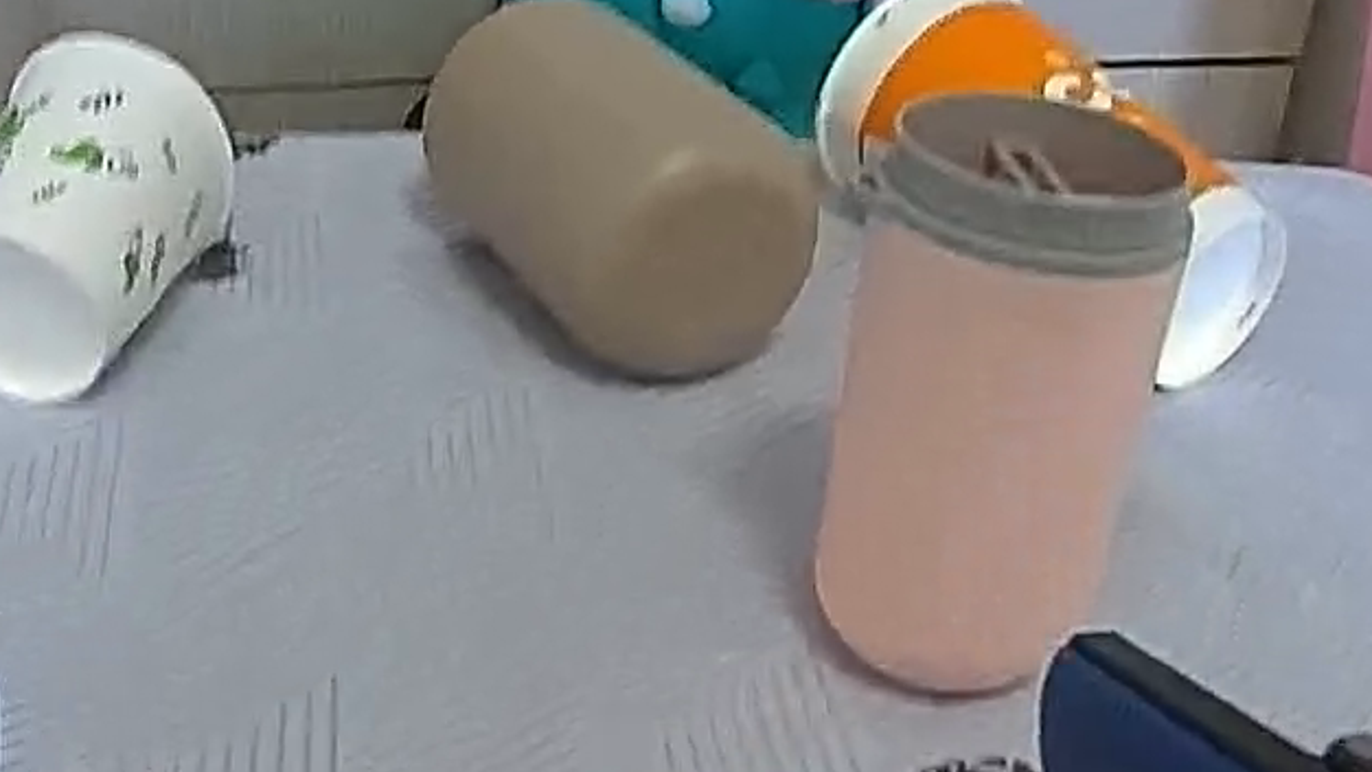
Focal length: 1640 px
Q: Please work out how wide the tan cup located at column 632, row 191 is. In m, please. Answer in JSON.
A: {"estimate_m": 0.074}
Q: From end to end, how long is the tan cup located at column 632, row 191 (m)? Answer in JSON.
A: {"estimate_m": 0.116}
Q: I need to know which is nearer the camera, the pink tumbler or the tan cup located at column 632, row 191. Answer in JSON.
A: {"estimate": "pink tumbler"}
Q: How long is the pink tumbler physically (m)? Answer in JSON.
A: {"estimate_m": 0.118}
